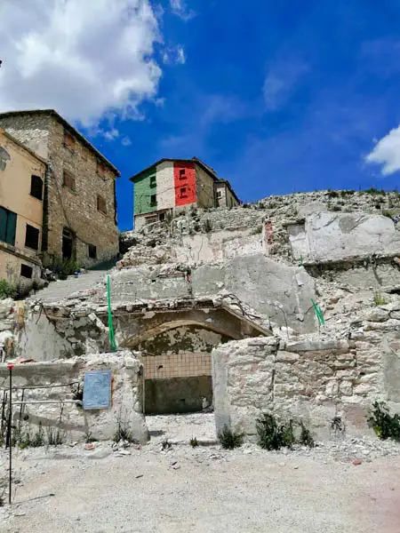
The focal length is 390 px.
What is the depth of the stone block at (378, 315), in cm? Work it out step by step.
Edge pixels: (367, 314), (389, 314)
Physical size ≈ 34.7 cm
Size in the image = 389 - 367 = 22 px
Depth = focal length × physical size / size in the image = 390 × 34.7 / 22 = 615.1 cm
